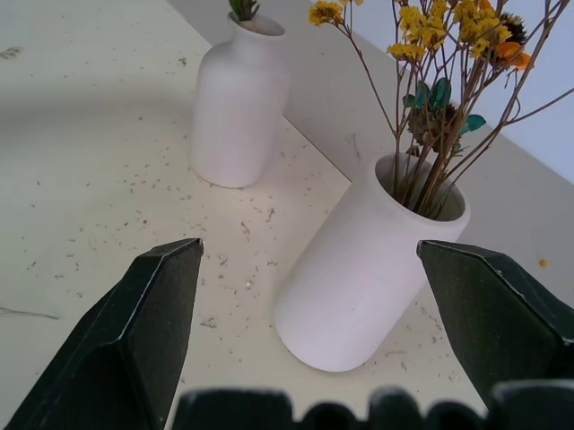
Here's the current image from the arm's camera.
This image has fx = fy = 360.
> So how far away from us is the spot at <198, 101> in this picture?
approximately 0.296 m
> So how far away from us is the spot at <181, 30> in this picture?
approximately 0.559 m
> So how far away from us is the spot at <425, 351> in this picture?
approximately 0.278 m
> So how far away from us is the spot at <508, 284> in this picture?
approximately 0.069 m
> So how far away from us is the spot at <278, 94> in this picture?
approximately 0.286 m
> So how far away from us is the spot at <240, 116> in this picture?
approximately 0.282 m
